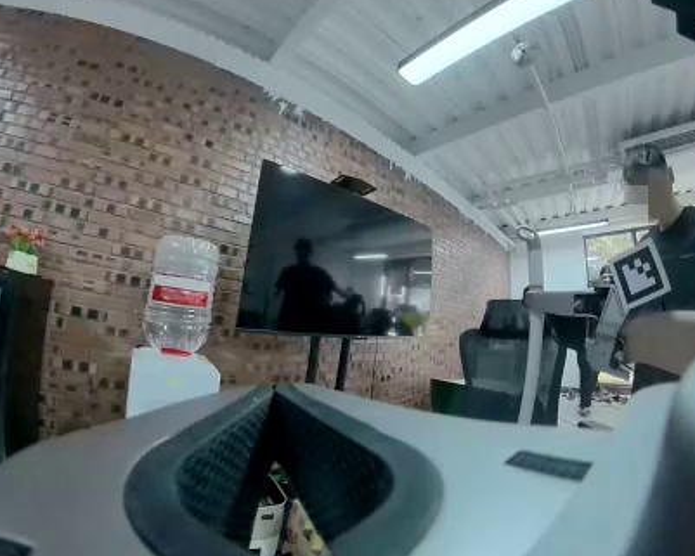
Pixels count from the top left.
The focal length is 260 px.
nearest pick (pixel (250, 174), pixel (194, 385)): pixel (194, 385)
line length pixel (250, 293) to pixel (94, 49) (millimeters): 1603
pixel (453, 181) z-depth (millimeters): 3549
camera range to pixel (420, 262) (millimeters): 1748
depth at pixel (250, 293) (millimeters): 954
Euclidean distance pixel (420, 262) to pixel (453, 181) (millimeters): 2411
